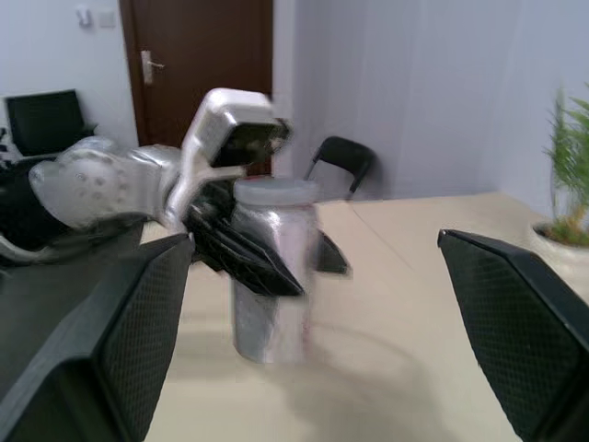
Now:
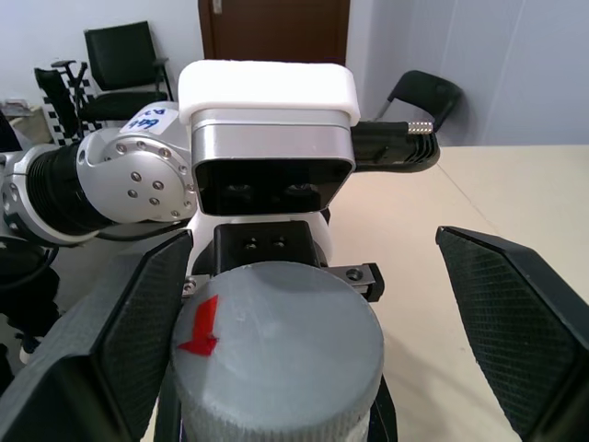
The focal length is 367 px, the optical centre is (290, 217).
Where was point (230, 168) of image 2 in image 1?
moved
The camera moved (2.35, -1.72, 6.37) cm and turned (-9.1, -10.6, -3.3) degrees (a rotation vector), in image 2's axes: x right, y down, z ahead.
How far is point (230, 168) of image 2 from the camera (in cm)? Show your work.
Match in image 1: it moved, so can't triangulate
Depth by eye ≈ 9.3 cm
